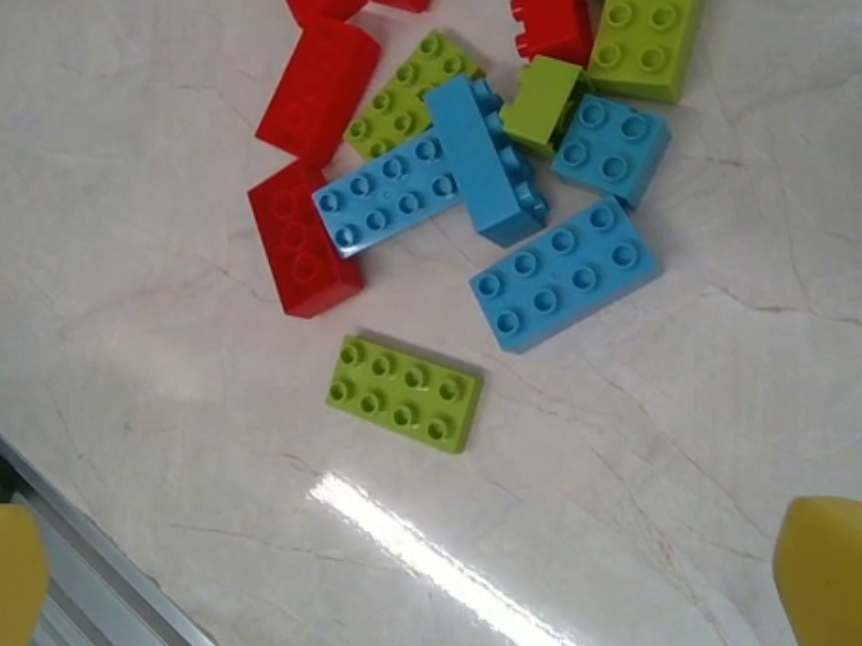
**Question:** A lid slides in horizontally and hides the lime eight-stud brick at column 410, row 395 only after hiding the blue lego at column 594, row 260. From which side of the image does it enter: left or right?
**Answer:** Right

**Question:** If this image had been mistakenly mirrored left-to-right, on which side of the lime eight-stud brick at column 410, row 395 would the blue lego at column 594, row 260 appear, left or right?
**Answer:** Left

